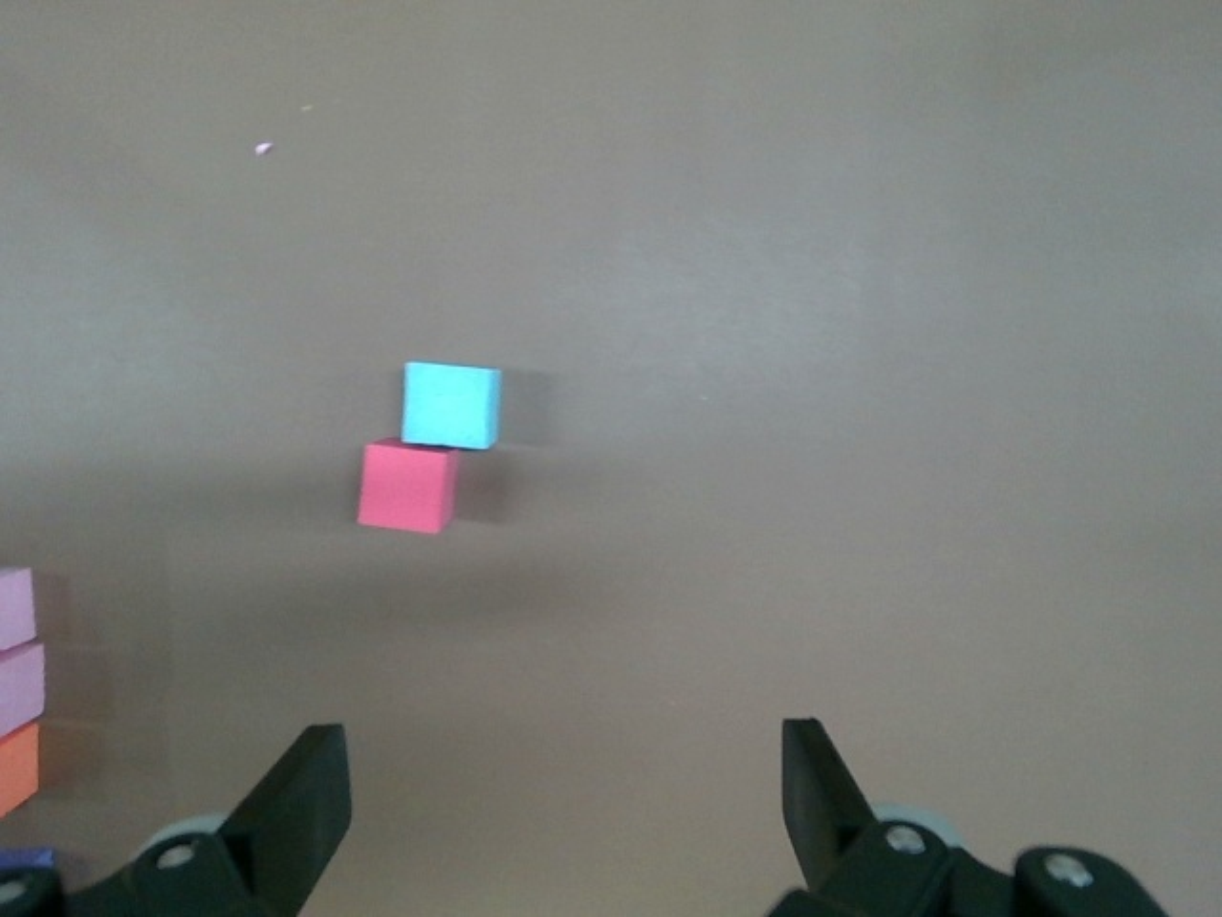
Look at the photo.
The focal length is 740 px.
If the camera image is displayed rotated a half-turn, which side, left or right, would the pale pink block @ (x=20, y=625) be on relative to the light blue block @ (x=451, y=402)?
right

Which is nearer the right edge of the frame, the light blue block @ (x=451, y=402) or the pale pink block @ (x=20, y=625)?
the light blue block

